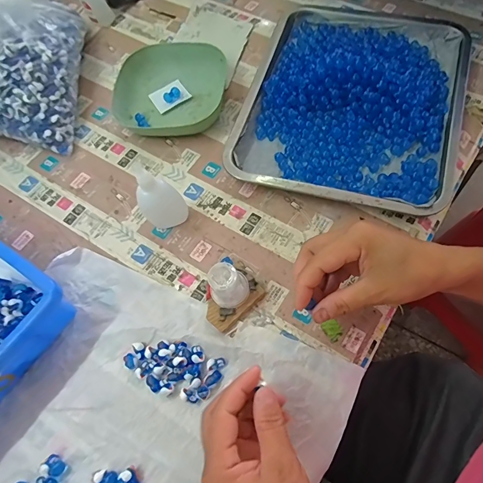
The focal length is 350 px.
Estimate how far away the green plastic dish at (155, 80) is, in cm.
47.3
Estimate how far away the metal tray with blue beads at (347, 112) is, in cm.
44.6
